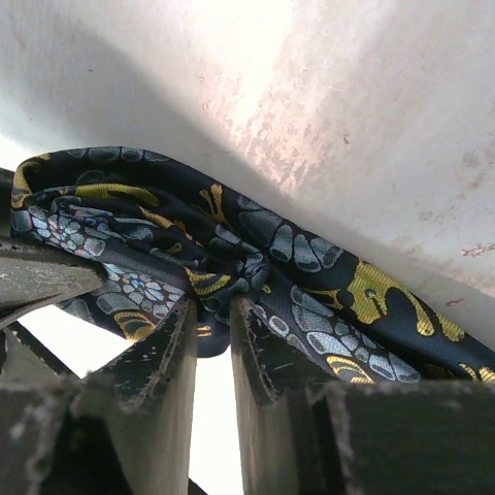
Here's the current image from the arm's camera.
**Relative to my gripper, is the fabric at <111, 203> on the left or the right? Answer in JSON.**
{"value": "left"}

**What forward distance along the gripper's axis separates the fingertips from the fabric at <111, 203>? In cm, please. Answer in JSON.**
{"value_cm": 2.5}

